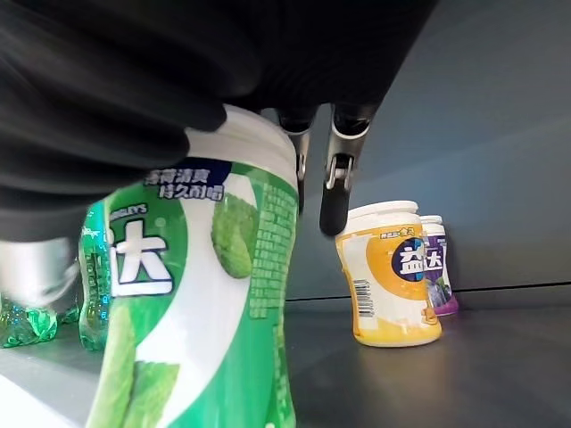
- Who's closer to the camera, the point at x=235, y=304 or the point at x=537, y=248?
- the point at x=235, y=304
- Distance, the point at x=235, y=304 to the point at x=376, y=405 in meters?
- around 0.065m
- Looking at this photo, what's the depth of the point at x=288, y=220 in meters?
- around 0.075m
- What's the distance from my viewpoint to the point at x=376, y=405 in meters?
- around 0.092m
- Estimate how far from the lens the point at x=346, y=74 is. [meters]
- around 0.068m
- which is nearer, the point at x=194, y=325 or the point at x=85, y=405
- the point at x=194, y=325
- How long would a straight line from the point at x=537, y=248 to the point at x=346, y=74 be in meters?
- around 0.282m
